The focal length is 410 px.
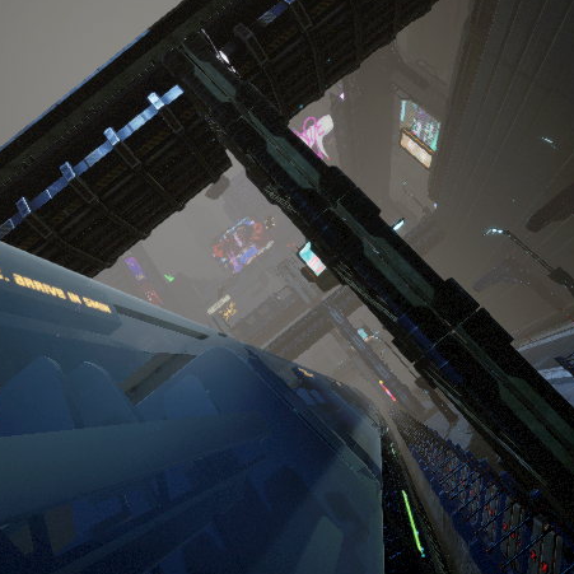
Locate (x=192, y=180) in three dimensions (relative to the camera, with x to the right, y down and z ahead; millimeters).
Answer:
(-2605, -2961, 10851)

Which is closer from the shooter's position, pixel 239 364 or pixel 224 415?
pixel 224 415

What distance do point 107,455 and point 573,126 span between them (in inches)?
911

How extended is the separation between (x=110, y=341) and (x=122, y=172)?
6760 millimetres

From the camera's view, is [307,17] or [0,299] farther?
[307,17]

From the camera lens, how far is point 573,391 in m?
11.9

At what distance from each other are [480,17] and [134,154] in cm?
1835

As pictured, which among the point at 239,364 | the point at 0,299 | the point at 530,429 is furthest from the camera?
the point at 530,429

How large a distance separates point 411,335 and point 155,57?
344 inches

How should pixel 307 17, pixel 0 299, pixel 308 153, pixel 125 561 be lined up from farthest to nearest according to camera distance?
pixel 307 17
pixel 308 153
pixel 125 561
pixel 0 299

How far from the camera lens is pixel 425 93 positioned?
3155 centimetres

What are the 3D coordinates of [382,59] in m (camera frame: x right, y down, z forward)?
(7.90, -19.11, 33.11)

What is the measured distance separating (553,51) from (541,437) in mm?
17137

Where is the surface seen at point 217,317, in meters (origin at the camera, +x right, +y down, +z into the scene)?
(-11.29, 4.62, 64.72)

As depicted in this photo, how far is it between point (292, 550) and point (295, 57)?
9947 mm

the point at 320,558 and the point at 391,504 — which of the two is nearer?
the point at 320,558

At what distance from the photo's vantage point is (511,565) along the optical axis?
20.6ft

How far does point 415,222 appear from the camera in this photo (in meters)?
55.9

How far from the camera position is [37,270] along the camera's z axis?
195cm

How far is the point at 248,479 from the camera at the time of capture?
4.90 metres

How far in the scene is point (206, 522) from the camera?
354 centimetres

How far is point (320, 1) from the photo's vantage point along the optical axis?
368 inches

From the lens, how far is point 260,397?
510 cm
